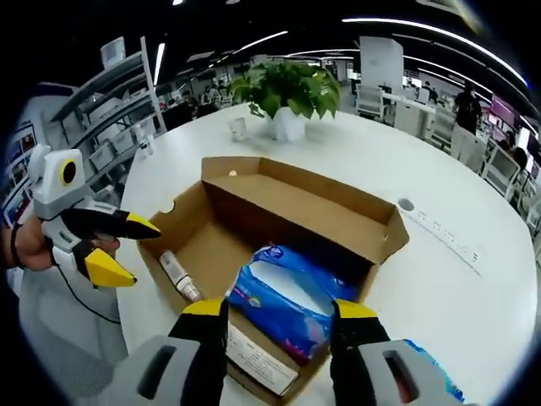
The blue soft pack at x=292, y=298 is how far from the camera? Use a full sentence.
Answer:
The camera is separated from the blue soft pack at x=292, y=298 by 16.1 centimetres.
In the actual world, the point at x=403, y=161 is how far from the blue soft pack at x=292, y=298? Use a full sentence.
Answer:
The estimated distance from the blue soft pack at x=292, y=298 to the point at x=403, y=161 is 53.9 centimetres.
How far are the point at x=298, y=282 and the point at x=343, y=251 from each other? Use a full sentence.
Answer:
The 3D distance between the point at x=298, y=282 and the point at x=343, y=251 comes to 5.5 centimetres.
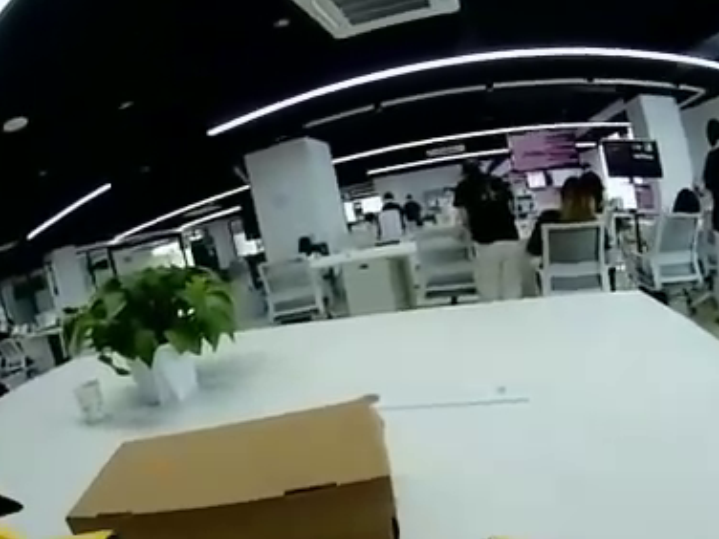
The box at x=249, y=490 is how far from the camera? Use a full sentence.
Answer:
The camera is separated from the box at x=249, y=490 by 27.3 centimetres.
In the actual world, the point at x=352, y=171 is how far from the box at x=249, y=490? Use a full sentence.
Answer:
The estimated distance from the box at x=249, y=490 to the point at x=352, y=171 is 617.6 centimetres.
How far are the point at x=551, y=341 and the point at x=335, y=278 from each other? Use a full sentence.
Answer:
The 3D distance between the point at x=551, y=341 and the point at x=335, y=278 comes to 306.4 centimetres.
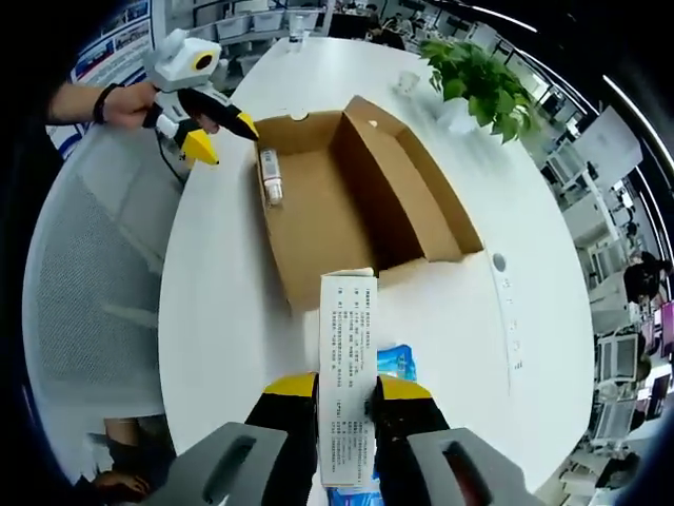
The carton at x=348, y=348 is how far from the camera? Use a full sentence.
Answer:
The camera is separated from the carton at x=348, y=348 by 9.8 centimetres.
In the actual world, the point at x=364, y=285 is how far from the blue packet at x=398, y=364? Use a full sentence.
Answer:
The estimated distance from the blue packet at x=398, y=364 to the point at x=364, y=285 is 18.1 centimetres.
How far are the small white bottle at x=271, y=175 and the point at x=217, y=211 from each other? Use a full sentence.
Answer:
The 3D distance between the small white bottle at x=271, y=175 and the point at x=217, y=211 comes to 10.3 centimetres.
